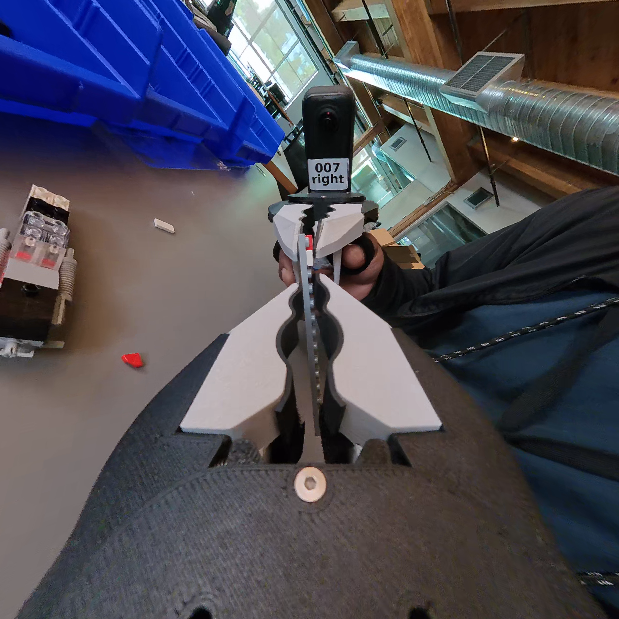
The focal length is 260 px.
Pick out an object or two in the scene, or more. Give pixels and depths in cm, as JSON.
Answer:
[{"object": "partly built model", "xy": [32, 268], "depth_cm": 11.6}]

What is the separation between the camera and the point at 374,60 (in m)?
4.43

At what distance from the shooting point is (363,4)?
3.96 meters

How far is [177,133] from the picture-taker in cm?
34.6

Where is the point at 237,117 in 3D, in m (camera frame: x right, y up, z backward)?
(-0.114, 0.304, -0.410)

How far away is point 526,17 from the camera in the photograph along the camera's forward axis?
269.3 centimetres

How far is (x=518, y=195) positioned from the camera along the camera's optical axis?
4231 mm

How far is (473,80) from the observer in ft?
9.00

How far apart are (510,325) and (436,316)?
89 millimetres

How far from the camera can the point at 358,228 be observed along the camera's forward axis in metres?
0.17

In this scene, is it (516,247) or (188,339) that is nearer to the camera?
(188,339)

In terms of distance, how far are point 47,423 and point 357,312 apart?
133 mm

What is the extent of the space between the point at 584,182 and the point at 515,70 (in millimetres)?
1686

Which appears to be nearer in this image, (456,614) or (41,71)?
(456,614)

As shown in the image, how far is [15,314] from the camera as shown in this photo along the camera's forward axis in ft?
0.33

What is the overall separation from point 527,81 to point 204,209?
368.5 centimetres

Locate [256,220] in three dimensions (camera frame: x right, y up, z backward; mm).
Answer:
(-88, 149, -433)

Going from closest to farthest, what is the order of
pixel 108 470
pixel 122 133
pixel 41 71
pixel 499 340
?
pixel 108 470 < pixel 41 71 < pixel 499 340 < pixel 122 133
